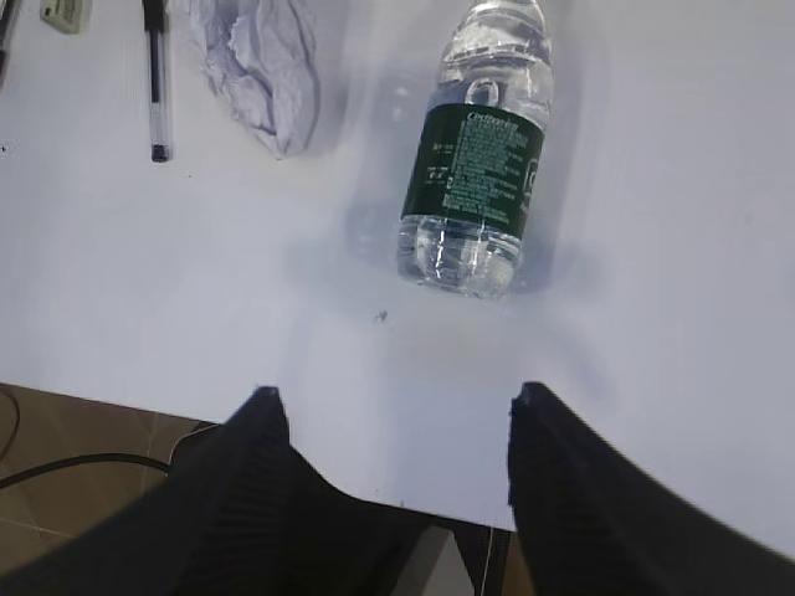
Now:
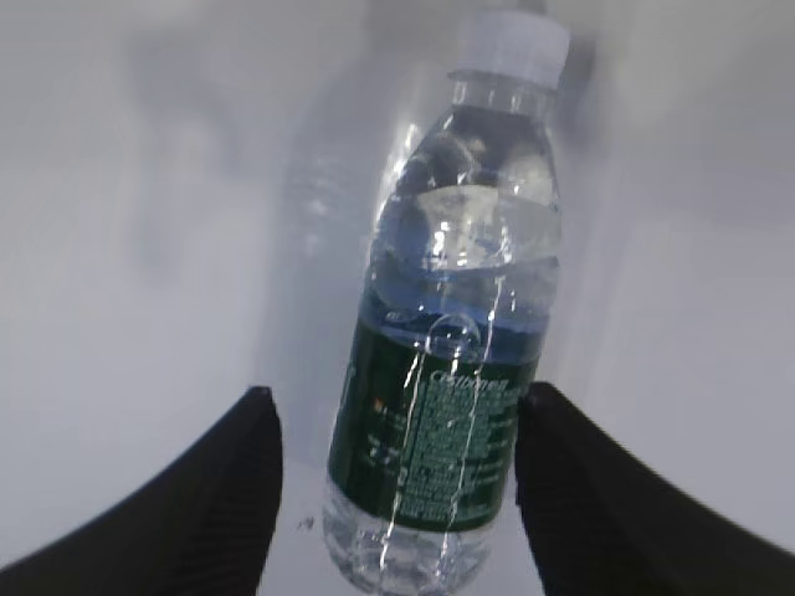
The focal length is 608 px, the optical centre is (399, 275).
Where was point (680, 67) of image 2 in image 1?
out of view
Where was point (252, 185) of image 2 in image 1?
[361, 82]
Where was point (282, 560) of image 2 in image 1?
[360, 354]
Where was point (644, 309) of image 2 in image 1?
[621, 143]
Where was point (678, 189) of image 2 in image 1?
[635, 63]
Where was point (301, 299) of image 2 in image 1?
[387, 153]
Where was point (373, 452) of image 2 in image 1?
[431, 175]
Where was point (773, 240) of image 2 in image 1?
[704, 89]
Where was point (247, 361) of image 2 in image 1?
[348, 198]
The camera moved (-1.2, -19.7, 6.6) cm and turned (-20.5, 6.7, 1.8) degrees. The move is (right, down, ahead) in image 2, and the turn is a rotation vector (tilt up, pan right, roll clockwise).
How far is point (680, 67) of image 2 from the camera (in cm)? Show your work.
Same point in image 1: out of view, so can't triangulate
Depth by eye ≈ 20.3 cm
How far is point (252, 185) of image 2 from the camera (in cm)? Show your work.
Same point in image 1: (361, 82)
Lens distortion: small
Without the rotation = (361, 82) rotated by (20.5, -6.7, -1.8) degrees = (260, -206)
Shift in y = -206 - 185 = -391 px
Pixels from centre = -206 - 275 = -481 px
Depth = (focal length × move down - pixels from centre × move ahead) / shift = (608 × (-19.7) - (-481) × 6.6) / (-391) = (-11977.6 - (-3174.6)) / (-391) = -8803 / (-391) = 22.5 cm
